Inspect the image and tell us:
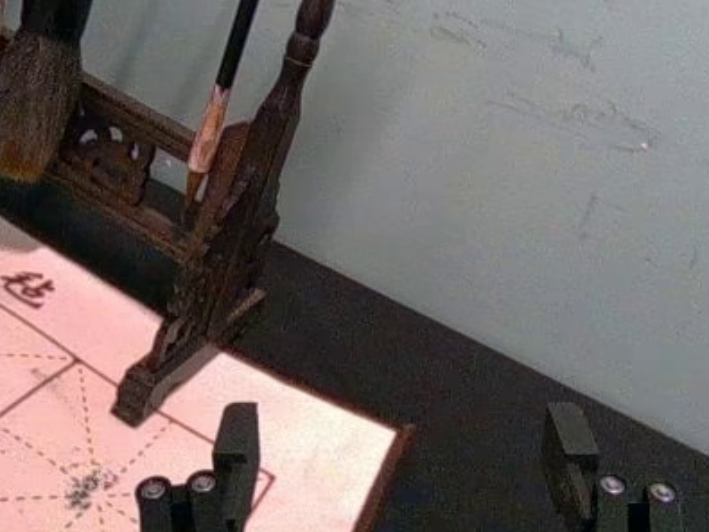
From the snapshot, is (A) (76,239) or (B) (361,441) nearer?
(B) (361,441)

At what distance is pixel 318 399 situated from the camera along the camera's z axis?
1.136 feet

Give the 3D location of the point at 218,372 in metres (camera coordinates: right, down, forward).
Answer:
(-0.064, 0.050, 0.341)

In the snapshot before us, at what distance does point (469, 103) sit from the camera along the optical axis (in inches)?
15.21

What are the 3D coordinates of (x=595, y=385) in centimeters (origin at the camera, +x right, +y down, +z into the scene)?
(14.5, 7.1, 43.0)

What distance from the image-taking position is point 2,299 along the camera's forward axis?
32.9cm

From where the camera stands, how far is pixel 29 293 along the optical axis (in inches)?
13.30

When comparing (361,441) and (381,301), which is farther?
(381,301)

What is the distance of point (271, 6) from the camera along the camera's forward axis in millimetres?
402

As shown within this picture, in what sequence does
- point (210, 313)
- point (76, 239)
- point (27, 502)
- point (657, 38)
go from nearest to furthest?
1. point (27, 502)
2. point (210, 313)
3. point (657, 38)
4. point (76, 239)

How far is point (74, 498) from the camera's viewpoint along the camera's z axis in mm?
265

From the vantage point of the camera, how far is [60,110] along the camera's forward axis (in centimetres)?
30.1

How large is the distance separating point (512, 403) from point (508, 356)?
0.046 m

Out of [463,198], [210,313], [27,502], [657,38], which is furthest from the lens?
[463,198]

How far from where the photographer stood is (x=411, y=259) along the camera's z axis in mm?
433

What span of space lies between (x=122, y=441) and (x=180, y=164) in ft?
0.632

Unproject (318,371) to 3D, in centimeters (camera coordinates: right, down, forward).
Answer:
(-1.8, 5.3, 36.6)

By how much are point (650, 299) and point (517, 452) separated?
0.118 m

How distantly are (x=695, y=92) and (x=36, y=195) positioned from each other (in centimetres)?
36.3

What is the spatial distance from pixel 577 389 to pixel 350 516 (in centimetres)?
19.4

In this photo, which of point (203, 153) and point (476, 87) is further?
point (476, 87)

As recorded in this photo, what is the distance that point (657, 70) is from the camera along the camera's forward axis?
1.156 feet

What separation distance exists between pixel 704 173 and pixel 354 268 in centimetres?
20.8
